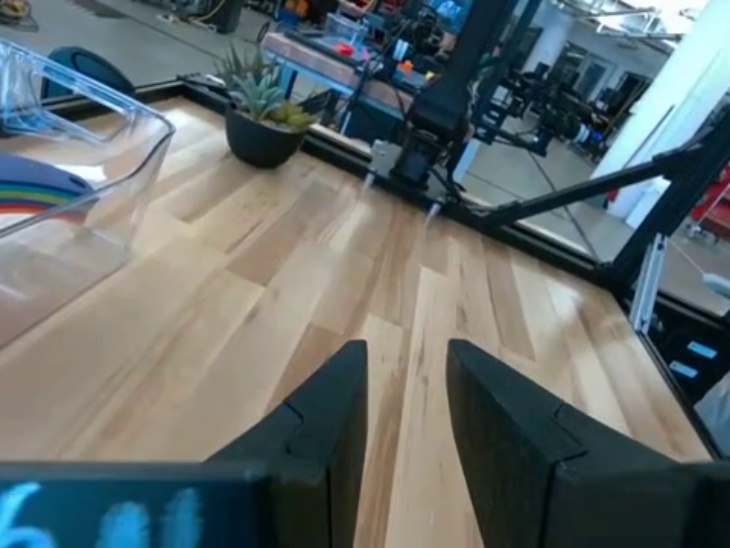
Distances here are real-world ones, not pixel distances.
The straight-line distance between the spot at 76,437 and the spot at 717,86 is 175.4 in.
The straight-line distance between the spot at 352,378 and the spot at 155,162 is 12.2 in.
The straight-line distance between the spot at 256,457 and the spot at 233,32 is 225.7 in.
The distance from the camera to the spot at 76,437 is 9.6 in.
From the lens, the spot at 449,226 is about 28.8 in away.
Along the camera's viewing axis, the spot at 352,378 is 3.3 in out.
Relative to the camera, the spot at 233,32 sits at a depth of 198.7 in.
